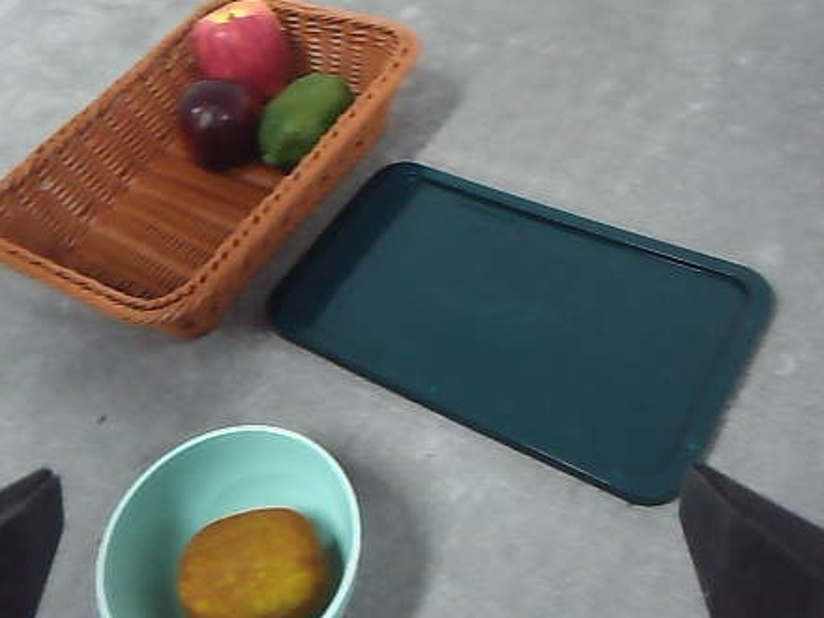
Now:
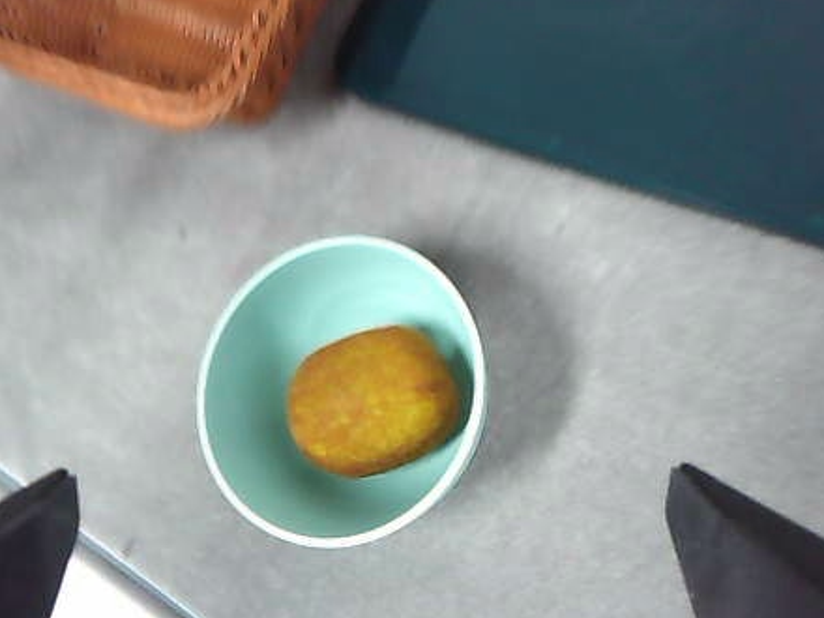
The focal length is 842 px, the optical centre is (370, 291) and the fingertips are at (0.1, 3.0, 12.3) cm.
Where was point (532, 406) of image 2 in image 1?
[388, 601]
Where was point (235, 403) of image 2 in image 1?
[128, 566]
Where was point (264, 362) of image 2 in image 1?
[163, 529]
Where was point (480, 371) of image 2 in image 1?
[351, 559]
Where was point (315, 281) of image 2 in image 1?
[225, 463]
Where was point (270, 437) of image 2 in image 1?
[154, 601]
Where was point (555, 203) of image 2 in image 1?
[427, 437]
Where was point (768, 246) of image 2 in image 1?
[583, 491]
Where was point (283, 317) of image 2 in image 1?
[189, 491]
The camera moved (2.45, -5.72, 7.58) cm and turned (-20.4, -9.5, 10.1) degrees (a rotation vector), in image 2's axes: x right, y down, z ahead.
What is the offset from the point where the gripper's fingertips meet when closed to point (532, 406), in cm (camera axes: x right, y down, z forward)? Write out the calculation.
Match in image 1: (388, 601)
Lens distortion: small
Without the rotation = (388, 601) rotated by (20.4, 9.5, -10.1) degrees = (551, 272)
Shift in y = 272 - 406 = -134 px
Pixels from centre = 272 - 291 = -19 px
Depth = (focal length × move down - pixels from centre × move ahead) / shift = (842 × (-5.72) - (-19) × 7.58) / (-134) = (-4816.24 - (-144.02)) / (-134) = -4672.22 / (-134) = 34.9 cm
Right of the camera = (x - centre x) × depth / focal length = (532 - 370) × 34.9 / 842 = 6.7 cm
Down from the camera = (y - centre y) × depth / focal length = (406 - 291) × 34.9 / 842 = 4.8 cm
Offset = (right, down, depth) - fingertips = (6.7, 4.8, 34.9) - (0.1, 3.0, 12.3) = (6.6, 1.8, 22.6) cm
If I closed now, would that point be between the fingertips? no
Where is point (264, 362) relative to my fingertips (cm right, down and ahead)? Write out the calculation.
Match in image 1: (163, 529)
Lens distortion: small
Without the rotation = (163, 529) rotated by (20.4, 9.5, -10.1) degrees = (329, 240)
Shift in y = 240 - 362 = -122 px
Pixels from centre = 240 - 291 = -51 px
Depth = (focal length × move down - pixels from centre × move ahead) / shift = (842 × (-5.72) - (-51) × 7.58) / (-122) = (-4816.24 - (-386.58)) / (-122) = -4429.66 / (-122) = 36.3 cm
Right of the camera = (x - centre x) × depth / focal length = (264 - 370) × 36.3 / 842 = -4.6 cm
Down from the camera = (y - centre y) × depth / focal length = (362 - 291) × 36.3 / 842 = 3.1 cm
Offset = (right, down, depth) - fingertips = (-4.6, 3.1, 36.3) - (0.1, 3.0, 12.3) = (-4.7, 0.1, 24.0) cm
If I closed now, would that point be between the fingertips? no
